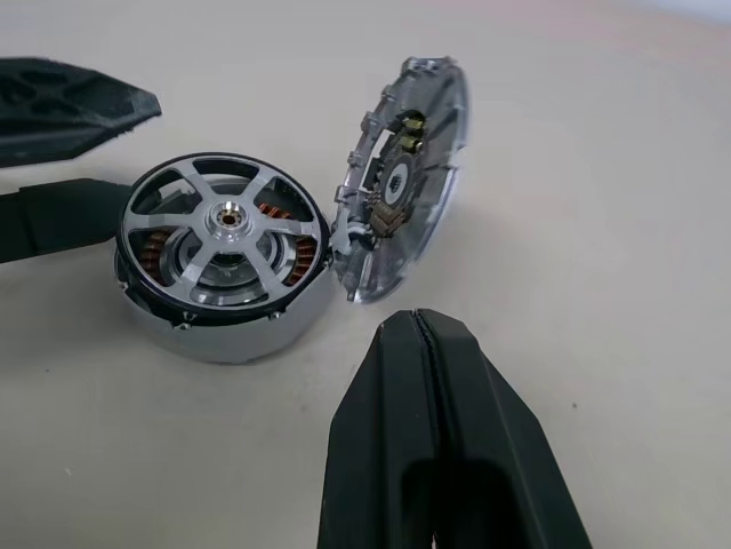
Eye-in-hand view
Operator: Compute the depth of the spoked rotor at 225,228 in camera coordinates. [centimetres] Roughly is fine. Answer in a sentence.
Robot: Measured from the camera, the spoked rotor at 225,228 is 18 cm away.
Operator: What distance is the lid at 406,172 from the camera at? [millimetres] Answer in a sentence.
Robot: In camera coordinates, the lid at 406,172 has a depth of 165 mm.
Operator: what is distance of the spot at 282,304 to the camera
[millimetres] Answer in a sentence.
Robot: The camera sees the spot at 282,304 at a depth of 171 mm.
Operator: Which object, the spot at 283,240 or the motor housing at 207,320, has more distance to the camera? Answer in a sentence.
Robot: Comparing the spot at 283,240 with the motor housing at 207,320, the object at greater depth is the spot at 283,240.
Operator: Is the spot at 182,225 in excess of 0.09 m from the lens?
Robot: Yes.
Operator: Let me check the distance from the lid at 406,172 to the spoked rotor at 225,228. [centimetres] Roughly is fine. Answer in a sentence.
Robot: Taking depth into account, the lid at 406,172 and the spoked rotor at 225,228 are 7 cm apart.
